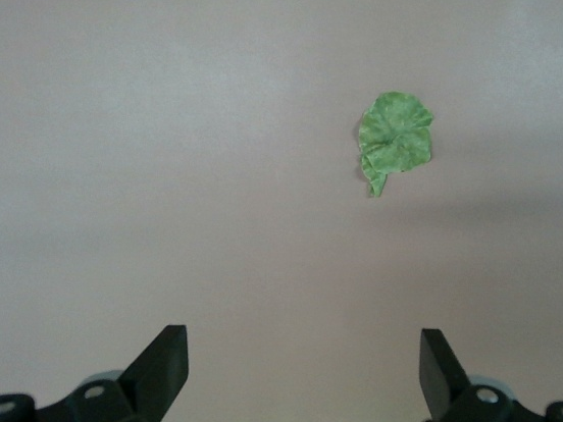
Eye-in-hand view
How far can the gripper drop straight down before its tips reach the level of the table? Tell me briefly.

The drop is 42.1 cm.

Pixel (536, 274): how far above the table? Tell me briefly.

Its height is 0.0 cm.

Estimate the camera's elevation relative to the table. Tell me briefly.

The camera is at 57.2 cm.

